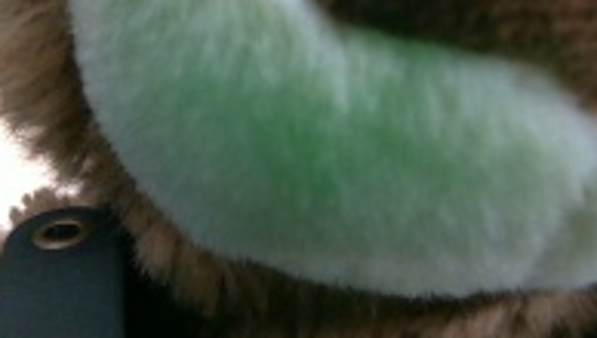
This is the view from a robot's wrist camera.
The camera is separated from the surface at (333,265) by 6 cm.
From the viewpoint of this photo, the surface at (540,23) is 5 cm away.
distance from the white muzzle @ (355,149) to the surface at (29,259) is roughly 4 cm
